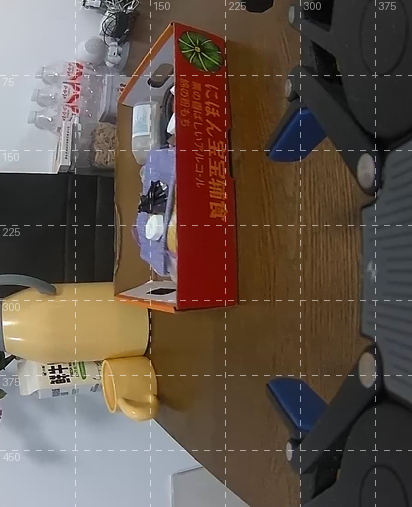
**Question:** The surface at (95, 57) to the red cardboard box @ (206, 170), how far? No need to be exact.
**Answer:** Just about 635mm.

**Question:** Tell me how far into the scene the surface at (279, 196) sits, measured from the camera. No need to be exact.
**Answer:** It's about 298mm away.

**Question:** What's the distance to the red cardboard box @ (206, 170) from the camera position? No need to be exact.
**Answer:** It's about 335mm away.

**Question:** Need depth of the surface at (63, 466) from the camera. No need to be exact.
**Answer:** Looks like 710mm.

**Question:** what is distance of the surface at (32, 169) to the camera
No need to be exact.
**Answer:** About 708mm.

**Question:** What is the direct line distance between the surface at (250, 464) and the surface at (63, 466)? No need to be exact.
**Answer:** Close to 665mm.

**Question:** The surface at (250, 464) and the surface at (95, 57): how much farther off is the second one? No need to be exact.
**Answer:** Close to 410mm.

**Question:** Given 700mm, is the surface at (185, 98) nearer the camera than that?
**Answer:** Yes.

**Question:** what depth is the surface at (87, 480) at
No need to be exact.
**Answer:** 738mm or so.

